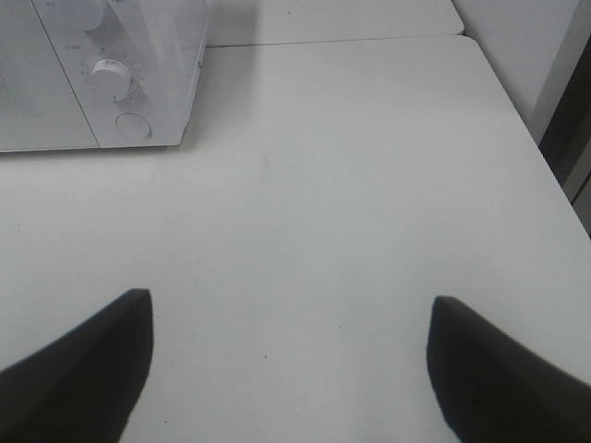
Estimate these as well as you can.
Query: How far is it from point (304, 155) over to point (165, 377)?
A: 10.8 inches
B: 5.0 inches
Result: A
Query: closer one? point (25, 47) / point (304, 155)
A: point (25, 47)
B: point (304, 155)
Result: A
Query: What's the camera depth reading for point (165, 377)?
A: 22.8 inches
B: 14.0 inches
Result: B
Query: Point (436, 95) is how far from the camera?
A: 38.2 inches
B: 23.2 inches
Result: B
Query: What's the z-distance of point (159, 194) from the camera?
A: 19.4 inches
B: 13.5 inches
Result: A
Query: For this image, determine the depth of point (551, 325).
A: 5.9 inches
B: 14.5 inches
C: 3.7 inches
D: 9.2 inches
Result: B
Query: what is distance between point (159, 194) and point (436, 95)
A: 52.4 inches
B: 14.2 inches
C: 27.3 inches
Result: B
